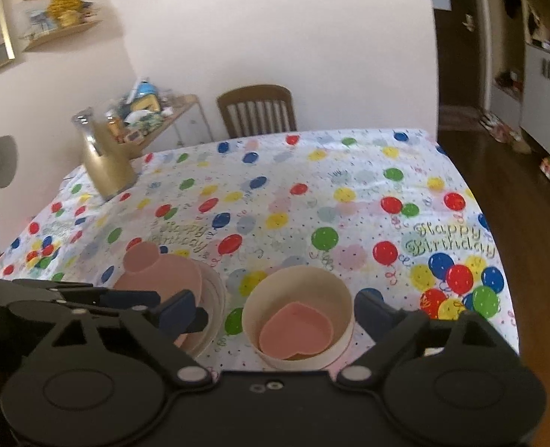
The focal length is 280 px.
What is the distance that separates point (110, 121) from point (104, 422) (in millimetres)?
1235

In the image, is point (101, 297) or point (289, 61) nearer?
point (101, 297)

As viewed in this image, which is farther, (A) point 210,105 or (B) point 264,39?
(A) point 210,105

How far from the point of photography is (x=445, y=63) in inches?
85.54

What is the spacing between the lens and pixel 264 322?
29.1cm

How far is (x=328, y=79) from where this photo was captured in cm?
124.6

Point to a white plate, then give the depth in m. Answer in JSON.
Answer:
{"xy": [216, 295], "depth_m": 0.378}

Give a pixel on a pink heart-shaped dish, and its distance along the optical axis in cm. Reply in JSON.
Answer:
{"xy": [296, 333], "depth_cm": 27.7}

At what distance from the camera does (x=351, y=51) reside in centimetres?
112.2

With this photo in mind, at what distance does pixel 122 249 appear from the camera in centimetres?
55.7

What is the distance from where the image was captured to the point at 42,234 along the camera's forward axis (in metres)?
0.662

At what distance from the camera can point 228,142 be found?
829mm

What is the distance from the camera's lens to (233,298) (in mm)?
403

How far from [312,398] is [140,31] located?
5.800 ft

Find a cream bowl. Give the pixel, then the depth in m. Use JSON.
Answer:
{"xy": [301, 277], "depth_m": 0.300}

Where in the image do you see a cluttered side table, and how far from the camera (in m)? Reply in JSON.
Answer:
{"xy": [150, 112], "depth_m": 1.145}

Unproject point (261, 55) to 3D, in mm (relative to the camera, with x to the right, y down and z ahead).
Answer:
(-70, -847, 1226)

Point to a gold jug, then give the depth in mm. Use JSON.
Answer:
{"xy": [106, 160], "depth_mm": 703}

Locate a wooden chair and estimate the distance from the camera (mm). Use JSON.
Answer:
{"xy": [259, 110], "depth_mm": 1415}

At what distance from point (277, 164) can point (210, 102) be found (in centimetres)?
101.6

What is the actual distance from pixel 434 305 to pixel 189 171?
26.95 inches

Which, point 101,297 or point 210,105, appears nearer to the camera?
point 101,297

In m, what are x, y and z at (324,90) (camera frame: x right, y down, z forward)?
(0.249, -0.680, 1.289)
